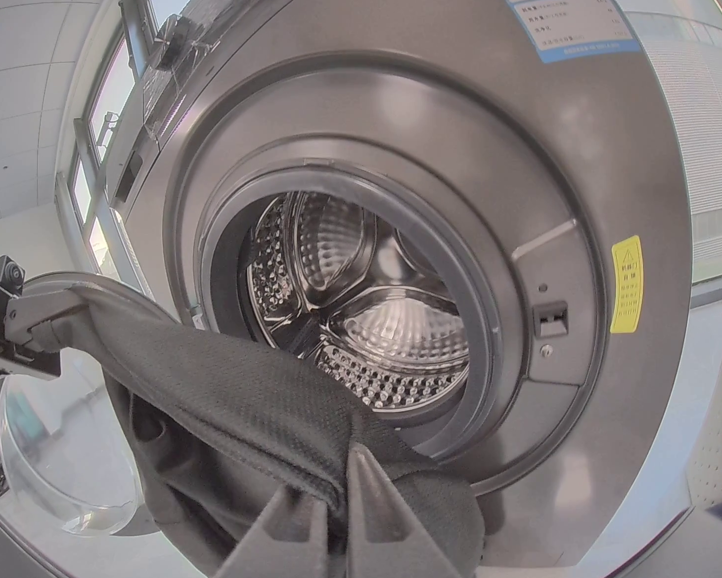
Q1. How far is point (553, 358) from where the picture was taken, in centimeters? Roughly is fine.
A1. 14cm

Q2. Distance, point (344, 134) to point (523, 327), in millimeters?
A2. 167mm

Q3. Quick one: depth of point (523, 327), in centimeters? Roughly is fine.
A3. 15cm

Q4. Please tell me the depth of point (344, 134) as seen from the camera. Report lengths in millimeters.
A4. 153mm

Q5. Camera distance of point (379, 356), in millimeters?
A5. 542mm

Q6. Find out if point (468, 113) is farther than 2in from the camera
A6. yes

